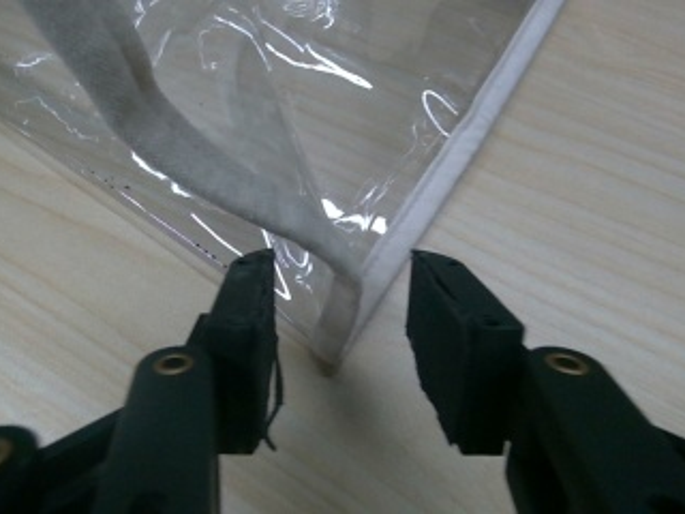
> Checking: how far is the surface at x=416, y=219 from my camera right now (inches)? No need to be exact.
About 6 in
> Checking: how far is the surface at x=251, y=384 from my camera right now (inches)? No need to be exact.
About 3 in
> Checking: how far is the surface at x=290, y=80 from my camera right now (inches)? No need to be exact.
About 7 in
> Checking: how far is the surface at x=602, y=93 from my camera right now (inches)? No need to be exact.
About 8 in
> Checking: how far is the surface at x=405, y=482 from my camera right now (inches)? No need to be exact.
About 5 in
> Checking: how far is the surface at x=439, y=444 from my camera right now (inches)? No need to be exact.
About 5 in
